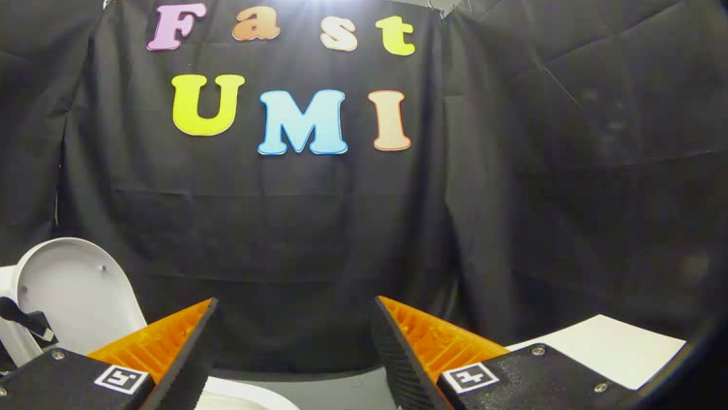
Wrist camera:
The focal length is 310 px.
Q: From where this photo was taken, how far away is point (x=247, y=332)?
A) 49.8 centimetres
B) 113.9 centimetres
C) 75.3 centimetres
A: B) 113.9 centimetres
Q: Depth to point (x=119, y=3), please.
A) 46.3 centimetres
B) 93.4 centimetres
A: B) 93.4 centimetres
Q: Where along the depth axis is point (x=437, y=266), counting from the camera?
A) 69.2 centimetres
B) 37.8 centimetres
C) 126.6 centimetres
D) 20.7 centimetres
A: C) 126.6 centimetres
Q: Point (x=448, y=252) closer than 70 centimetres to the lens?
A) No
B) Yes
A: A) No
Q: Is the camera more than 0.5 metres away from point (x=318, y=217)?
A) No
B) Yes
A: B) Yes
